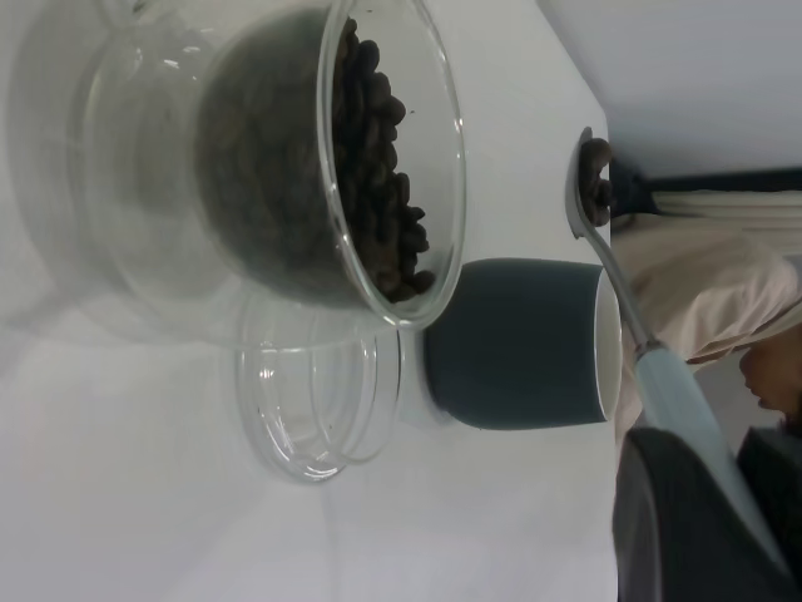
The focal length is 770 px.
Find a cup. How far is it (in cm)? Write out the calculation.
Pixel: (521, 354)
Edge pixels: (522, 260), (522, 428)
Size in pixels = 428 - 260 = 168 px
Physical size ≈ 8.8 cm
Distance = focal length · physical size / size in pixels = 770 · 8.8 / 168 = 40.3 cm
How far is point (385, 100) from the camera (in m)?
0.21
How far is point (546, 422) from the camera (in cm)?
39.1
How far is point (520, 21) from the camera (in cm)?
58.6
